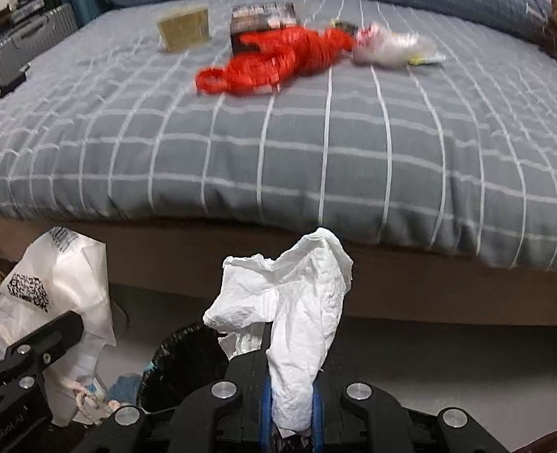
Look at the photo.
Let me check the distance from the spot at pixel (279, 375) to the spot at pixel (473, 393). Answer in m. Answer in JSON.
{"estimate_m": 0.693}
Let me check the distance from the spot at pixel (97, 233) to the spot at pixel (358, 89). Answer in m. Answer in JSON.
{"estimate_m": 0.345}
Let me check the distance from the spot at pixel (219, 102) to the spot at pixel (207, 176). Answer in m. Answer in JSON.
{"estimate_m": 0.079}
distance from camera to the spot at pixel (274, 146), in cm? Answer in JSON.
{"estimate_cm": 23.9}
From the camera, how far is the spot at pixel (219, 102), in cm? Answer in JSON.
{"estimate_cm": 27.0}
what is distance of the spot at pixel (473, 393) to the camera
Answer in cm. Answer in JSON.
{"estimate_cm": 51.9}
